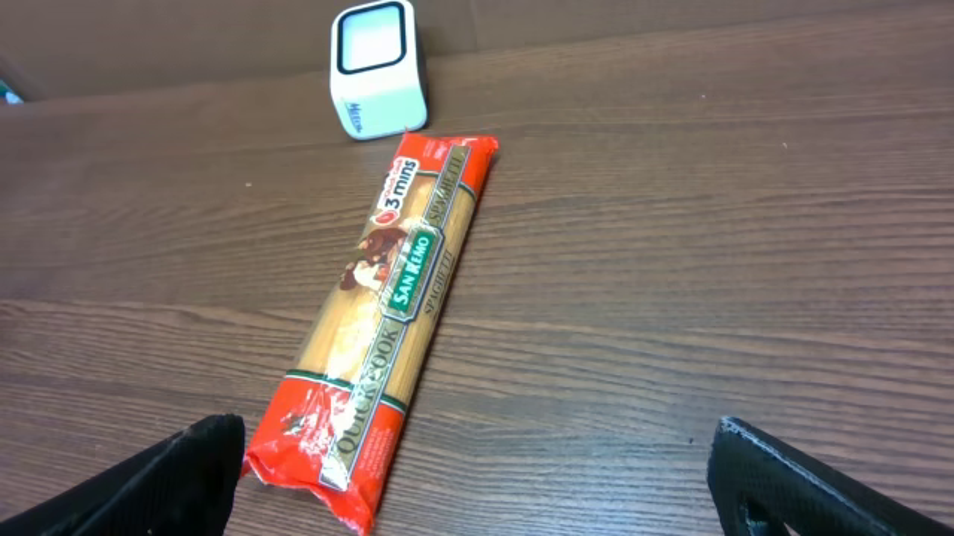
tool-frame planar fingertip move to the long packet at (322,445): left 8.3 cm / down 12.8 cm
